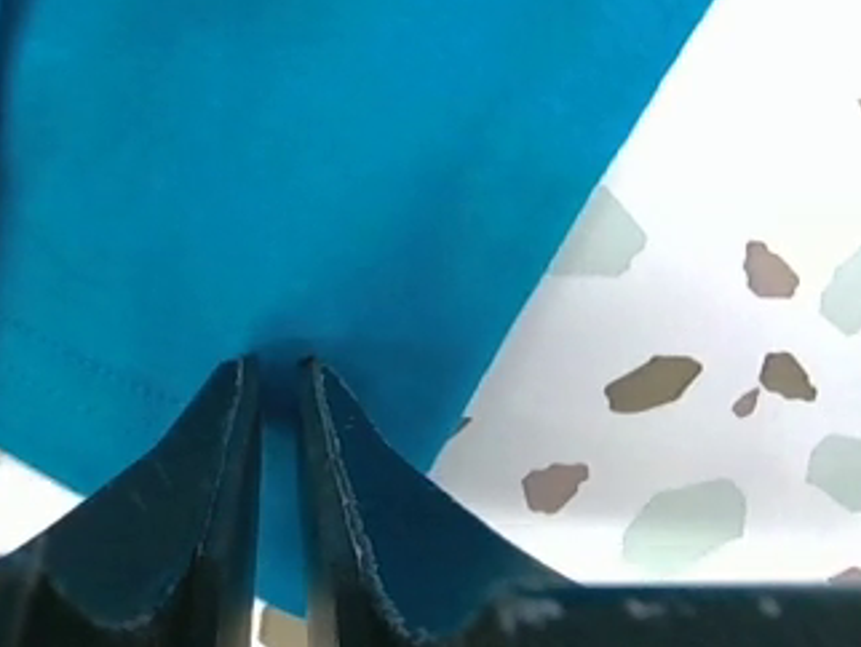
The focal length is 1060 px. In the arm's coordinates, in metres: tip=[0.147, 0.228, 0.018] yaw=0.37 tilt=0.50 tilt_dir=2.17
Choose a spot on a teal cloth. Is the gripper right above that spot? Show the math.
Teal cloth: at (1, 17)
Where the gripper would land: (279, 376)
Offset right in the image ~ -0.035 m
Offset up in the image ~ 0.051 m
Image right, in the arm's axes = (cos(yaw), sin(yaw)) = (cos(0.37), sin(0.37)) = (0.932, 0.362)
Image up, in the arm's axes = (-sin(yaw), cos(yaw)) = (-0.362, 0.932)
Move = offset right * image right + offset up * image up = -0.035 * (0.932, 0.362) + 0.051 * (-0.362, 0.932) = (-0.051, 0.035) m
New position = tip + move = (0.147, 0.228) + (-0.051, 0.035) = (0.096, 0.263) m
Length of the move = sqrt((-0.051)**2 + 0.035**2) = 0.062 m
Lined up (within 0.02 m)? 0.062 >= 0.02, so no
